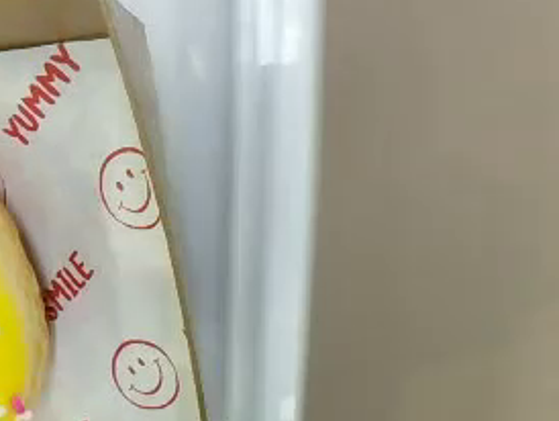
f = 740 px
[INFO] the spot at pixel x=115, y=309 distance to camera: 15.5 centimetres
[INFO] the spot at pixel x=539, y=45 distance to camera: 19.7 centimetres
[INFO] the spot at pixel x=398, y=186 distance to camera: 20.2 centimetres
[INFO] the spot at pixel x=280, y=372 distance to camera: 18.6 centimetres
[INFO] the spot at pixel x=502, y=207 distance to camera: 20.5 centimetres
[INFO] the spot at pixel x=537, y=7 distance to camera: 19.5 centimetres
